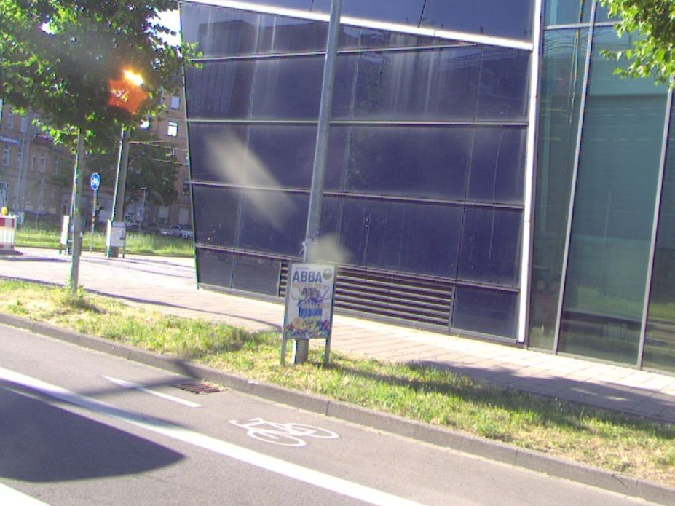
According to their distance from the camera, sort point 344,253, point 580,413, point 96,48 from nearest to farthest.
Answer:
point 580,413, point 96,48, point 344,253

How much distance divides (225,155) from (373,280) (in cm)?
431

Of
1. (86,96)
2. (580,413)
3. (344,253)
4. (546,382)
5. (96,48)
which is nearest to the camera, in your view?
(580,413)

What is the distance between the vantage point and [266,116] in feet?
50.8

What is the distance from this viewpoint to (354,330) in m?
12.2

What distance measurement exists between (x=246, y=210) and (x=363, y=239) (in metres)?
3.12

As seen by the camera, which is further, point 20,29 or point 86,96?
point 86,96

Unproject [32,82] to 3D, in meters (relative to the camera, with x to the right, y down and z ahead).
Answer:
(-4.37, -2.37, 10.95)

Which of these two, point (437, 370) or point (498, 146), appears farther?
point (498, 146)

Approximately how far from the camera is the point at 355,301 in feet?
45.7

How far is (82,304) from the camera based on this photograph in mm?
11598

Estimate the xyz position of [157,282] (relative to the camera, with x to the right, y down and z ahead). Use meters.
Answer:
(-4.19, 0.69, 17.43)

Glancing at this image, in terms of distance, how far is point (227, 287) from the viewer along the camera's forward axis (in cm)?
1590

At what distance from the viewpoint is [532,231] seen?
1173 cm

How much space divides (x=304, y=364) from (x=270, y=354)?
717mm

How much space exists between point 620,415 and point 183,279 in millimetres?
13641

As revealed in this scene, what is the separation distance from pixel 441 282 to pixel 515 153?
256 cm

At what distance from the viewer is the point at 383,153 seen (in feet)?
44.6

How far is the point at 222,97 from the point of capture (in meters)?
16.3

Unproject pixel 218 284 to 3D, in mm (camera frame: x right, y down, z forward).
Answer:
(-2547, 669, 16024)

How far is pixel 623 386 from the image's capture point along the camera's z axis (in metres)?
9.14

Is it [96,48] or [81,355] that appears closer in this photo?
[81,355]

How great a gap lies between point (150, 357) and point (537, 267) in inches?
251
